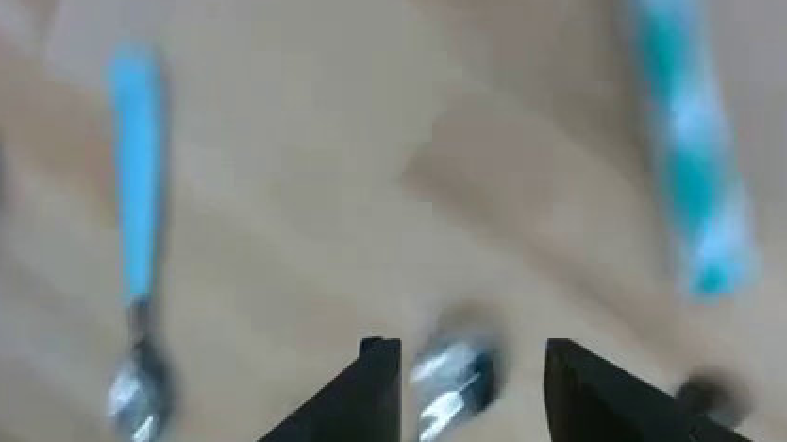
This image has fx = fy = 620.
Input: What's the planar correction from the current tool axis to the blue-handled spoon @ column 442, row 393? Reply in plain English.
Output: To line the gripper up with the blue-handled spoon @ column 442, row 393 in its own frame, it should move 0.006 metres left and 0.060 metres down.
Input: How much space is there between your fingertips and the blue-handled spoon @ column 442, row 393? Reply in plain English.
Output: The blue-handled spoon @ column 442, row 393 lies roughly 0.106 metres from the fingertips.
